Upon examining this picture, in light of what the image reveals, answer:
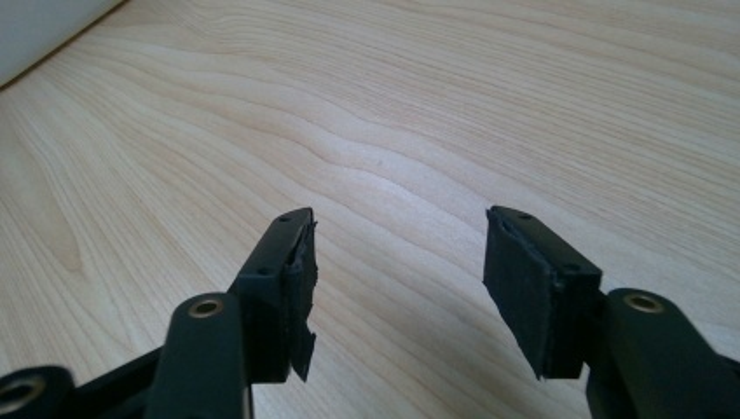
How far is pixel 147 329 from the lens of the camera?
14.7 centimetres

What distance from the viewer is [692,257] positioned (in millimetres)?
118

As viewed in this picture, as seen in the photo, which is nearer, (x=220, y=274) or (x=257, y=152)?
(x=220, y=274)

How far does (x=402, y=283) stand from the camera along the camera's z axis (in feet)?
0.440

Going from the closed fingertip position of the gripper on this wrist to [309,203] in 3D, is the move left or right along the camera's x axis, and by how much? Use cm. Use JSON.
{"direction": "left", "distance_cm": 3.4}

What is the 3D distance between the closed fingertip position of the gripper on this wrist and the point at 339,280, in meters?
0.039

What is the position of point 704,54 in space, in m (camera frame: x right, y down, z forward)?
(0.138, -0.064, 0.156)

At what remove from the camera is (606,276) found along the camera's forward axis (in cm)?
12.1

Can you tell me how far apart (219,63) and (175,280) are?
5.48 inches

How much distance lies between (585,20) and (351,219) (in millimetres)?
148

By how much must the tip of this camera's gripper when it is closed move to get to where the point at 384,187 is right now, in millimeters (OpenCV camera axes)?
(-2, -15, 45)

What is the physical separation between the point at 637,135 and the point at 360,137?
0.364 ft

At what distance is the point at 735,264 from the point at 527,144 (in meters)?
0.074

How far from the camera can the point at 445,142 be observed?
16.2cm

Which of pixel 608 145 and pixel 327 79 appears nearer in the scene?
pixel 608 145

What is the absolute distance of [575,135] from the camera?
14.9 centimetres

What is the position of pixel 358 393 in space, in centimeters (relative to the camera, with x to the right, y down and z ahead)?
(-0.3, 5.8, 11.9)

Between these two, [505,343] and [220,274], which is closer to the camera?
[505,343]

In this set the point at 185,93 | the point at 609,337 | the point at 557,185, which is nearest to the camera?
the point at 609,337

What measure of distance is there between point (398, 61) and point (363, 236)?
100 millimetres

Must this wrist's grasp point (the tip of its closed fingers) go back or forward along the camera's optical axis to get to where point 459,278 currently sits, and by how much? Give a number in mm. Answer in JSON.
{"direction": "forward", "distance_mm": 18}

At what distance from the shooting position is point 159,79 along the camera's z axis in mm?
235

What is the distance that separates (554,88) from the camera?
0.164 m

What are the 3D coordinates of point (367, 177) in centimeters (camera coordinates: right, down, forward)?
(-0.1, -1.4, 16.2)

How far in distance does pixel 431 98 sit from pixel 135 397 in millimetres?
157

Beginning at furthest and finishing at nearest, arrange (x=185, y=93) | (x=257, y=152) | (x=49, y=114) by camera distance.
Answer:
1. (x=49, y=114)
2. (x=185, y=93)
3. (x=257, y=152)

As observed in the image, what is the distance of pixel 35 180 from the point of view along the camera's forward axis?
211mm
